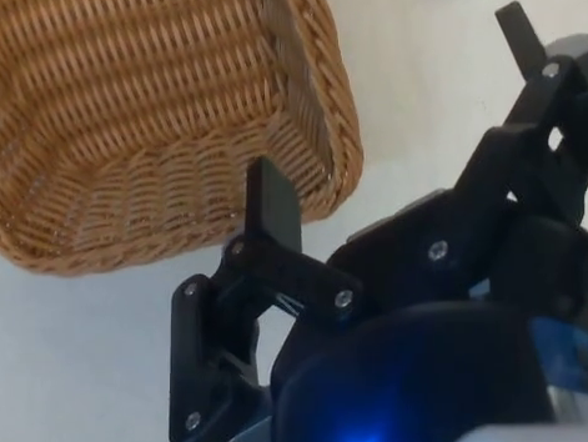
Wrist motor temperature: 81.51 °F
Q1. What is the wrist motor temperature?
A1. The wrist motor temperature is 81.51 °F.

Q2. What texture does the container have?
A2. It has a woven, wicker-like texture.

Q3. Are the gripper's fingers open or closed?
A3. The gripper's fingers are open.

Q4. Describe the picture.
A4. A black robot gripper with a blue glow is next to a brown wicker basket on a pale surface.

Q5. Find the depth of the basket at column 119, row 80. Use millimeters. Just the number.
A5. 397

